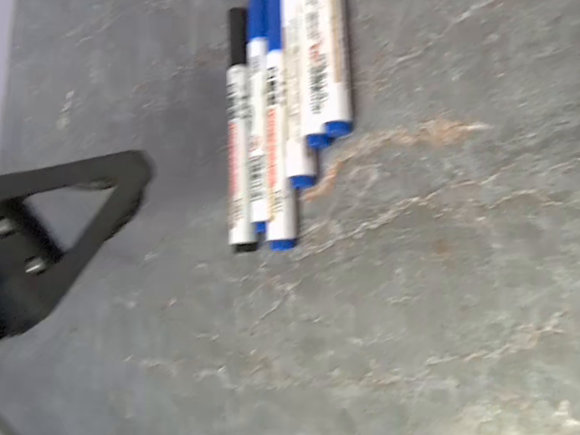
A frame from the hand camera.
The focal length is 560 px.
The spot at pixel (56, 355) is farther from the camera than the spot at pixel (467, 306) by 33.1 cm.
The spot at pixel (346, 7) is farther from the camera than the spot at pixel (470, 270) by 6.2 cm.
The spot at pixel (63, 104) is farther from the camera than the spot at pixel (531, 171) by 36.5 cm.
